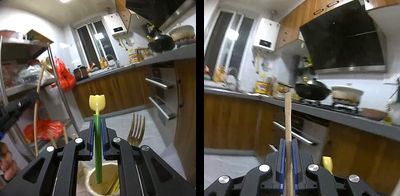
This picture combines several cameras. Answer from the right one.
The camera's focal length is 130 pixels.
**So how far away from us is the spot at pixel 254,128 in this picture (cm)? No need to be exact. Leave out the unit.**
146

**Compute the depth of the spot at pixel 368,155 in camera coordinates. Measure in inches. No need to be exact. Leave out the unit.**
17

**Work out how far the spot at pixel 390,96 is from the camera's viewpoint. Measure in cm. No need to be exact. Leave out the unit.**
87

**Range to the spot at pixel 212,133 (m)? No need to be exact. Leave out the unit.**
1.15

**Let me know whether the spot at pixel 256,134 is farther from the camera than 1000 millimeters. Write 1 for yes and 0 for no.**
1

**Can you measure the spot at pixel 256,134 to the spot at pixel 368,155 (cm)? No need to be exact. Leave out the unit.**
135

